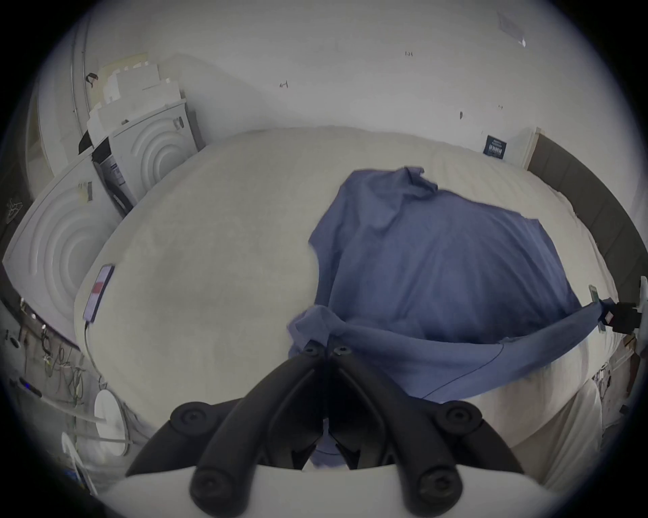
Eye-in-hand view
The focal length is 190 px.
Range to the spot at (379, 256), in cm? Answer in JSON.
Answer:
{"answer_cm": 26.7}
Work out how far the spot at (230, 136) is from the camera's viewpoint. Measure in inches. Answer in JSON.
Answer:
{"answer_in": 34.0}
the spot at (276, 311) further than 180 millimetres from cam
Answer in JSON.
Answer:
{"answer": true}
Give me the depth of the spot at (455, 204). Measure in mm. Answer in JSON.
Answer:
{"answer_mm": 348}
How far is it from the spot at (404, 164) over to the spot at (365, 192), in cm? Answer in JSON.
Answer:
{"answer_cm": 25.8}
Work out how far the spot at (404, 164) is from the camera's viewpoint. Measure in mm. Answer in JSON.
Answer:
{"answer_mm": 489}
